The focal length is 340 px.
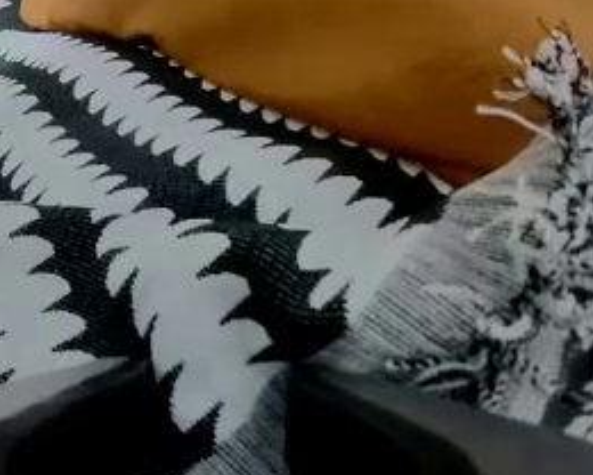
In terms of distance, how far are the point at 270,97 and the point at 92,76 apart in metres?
0.126

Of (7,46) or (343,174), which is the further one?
(7,46)

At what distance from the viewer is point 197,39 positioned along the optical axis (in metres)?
0.181

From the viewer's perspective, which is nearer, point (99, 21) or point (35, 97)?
point (35, 97)

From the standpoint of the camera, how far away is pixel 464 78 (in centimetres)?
13.9

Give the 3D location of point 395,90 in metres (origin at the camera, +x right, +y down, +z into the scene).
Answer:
(0.048, -0.067, 0.153)

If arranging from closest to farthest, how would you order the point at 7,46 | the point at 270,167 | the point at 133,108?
the point at 270,167
the point at 133,108
the point at 7,46

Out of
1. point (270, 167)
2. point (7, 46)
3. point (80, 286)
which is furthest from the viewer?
point (7, 46)

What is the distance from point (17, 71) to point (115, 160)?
0.503 feet

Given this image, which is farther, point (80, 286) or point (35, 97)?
point (35, 97)

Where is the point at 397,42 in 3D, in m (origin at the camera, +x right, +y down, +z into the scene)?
(0.049, -0.086, 0.142)

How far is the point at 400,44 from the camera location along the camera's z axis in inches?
5.61

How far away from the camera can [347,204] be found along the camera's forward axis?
15.7cm

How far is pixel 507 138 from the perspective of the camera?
14.2cm

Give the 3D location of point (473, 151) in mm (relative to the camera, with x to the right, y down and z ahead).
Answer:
(82, -37, 152)

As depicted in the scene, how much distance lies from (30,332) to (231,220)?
9.6cm

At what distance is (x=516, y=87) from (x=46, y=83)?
0.276 meters

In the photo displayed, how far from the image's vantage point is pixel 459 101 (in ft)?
0.472

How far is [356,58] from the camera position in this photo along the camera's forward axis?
6.02 inches

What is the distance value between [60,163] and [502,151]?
0.220 m

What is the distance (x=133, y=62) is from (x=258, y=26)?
0.334 ft

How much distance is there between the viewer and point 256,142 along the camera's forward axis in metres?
0.173

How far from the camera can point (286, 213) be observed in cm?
15.1
